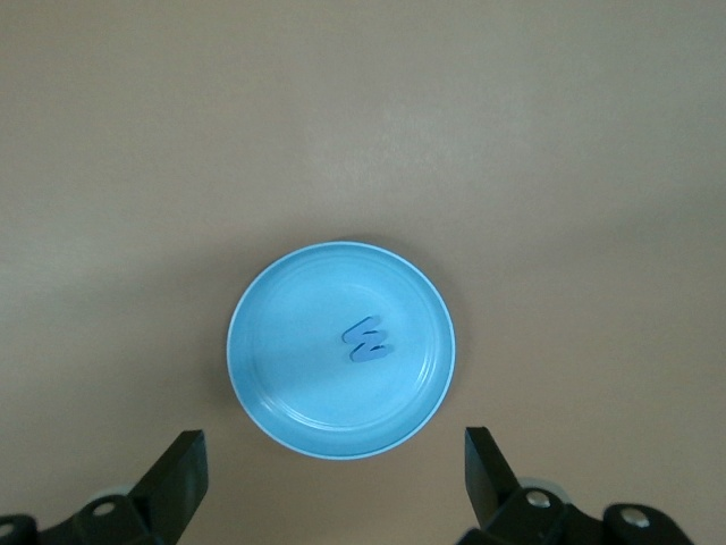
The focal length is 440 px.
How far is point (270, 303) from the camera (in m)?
0.38
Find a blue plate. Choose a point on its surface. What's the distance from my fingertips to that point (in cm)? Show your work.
Where the fingertips would meet: pixel (336, 434), depth: about 16.4 cm
Blue plate: pixel (342, 343), depth: about 39.7 cm
Ahead = object depth - fingertip depth = 39.7 - 16.4 = 23.3 cm
Right of the fingertips: about -1.0 cm
Down from the fingertips: about 0.3 cm
Straight-line distance = sqrt(ahead^2 + right^2 + down^2) = sqrt(23.3^2 + (-1.0)^2 + 0.3^2) = 23.3 cm
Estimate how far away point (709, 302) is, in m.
0.41
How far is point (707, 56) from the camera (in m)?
0.38
